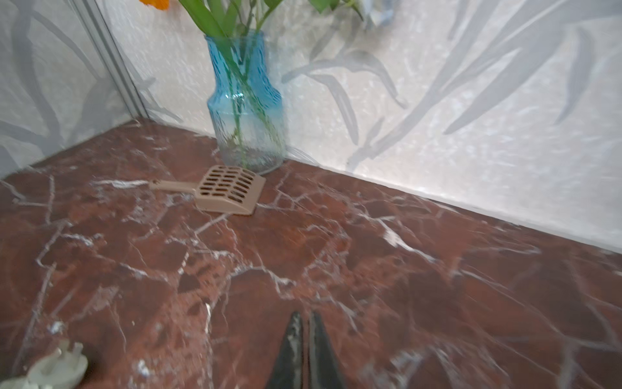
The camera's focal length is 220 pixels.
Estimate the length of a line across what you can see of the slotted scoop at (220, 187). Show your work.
Physical size ≈ 20.0 cm
Edge pixels: (150, 181), (261, 192)
Apparent size = √((261 - 150)² + (192 - 181)²) = 112 px
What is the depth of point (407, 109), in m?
0.335
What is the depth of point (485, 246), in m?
0.294
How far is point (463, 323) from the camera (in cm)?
22.9
